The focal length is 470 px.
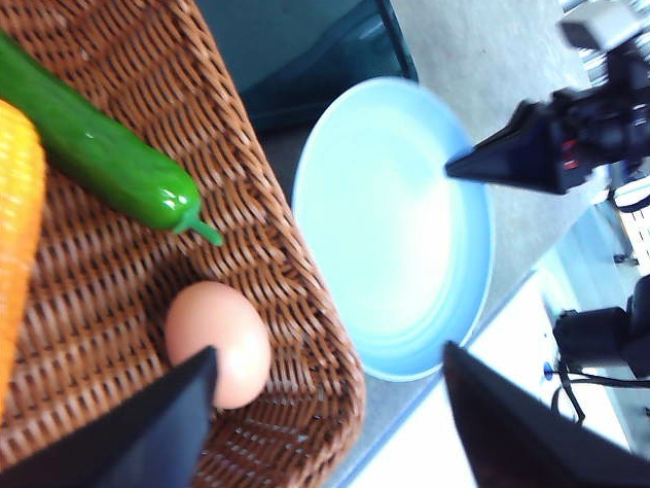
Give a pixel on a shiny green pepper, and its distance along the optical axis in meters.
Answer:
(109, 154), 0.205 meters

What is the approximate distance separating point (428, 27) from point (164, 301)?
41.2 centimetres

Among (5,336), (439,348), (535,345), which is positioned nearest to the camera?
(5,336)

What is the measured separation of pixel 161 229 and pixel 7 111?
0.07 meters

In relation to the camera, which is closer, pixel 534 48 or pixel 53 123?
pixel 53 123

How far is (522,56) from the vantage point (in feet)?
2.15

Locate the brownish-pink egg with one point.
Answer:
(219, 345)

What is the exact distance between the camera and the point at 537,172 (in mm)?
345

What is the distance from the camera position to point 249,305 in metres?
0.23

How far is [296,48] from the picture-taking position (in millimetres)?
345

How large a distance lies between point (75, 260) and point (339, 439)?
14.7 cm

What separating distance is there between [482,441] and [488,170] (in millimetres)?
299

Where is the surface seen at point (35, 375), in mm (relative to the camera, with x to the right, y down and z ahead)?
(-119, 54, 196)

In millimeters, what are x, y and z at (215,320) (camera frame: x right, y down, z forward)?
(-49, 35, 213)

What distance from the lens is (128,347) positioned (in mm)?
223

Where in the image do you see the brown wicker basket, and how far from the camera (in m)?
[294, 275], 0.235 m

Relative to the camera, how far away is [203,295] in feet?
0.72

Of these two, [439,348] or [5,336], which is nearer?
[5,336]

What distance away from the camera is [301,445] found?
22.3cm

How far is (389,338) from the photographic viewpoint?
34.3 cm
